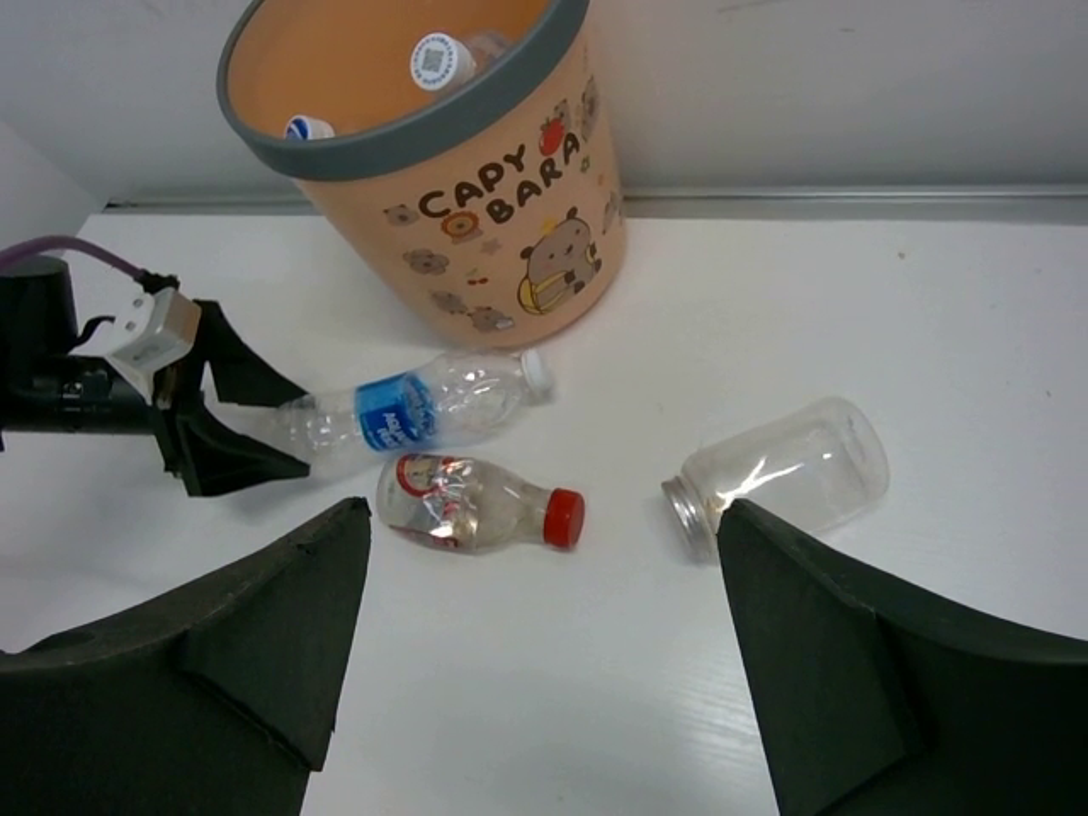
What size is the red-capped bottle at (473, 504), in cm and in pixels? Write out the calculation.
Physical size ≈ 15.6 cm
Endpoints: (378, 497), (583, 514)
Size in the image = sqrt((583 - 378)^2 + (514 - 497)^2) = 206 px
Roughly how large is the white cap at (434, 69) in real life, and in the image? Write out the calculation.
Physical size ≈ 3.1 cm
Endpoints: (419, 85), (462, 42)
Size in the image = sqrt((462 - 419)^2 + (85 - 42)^2) = 61 px
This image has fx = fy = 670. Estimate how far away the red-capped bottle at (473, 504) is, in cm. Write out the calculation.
Depth = focal length * physical size / size in the image = 670 * 15.6 / 206 = 50.7 cm
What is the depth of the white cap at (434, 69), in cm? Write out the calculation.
Depth = focal length * physical size / size in the image = 670 * 3.1 / 61 = 34.0 cm
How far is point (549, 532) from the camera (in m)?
0.46
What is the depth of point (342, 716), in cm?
46.9
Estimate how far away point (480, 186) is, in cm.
39.7
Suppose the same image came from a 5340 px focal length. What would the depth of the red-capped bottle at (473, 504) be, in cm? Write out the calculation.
Depth = focal length * physical size / size in the image = 5340 * 15.6 / 206 = 404.4 cm
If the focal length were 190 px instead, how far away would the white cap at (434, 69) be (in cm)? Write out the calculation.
Depth = focal length * physical size / size in the image = 190 * 3.1 / 61 = 9.7 cm
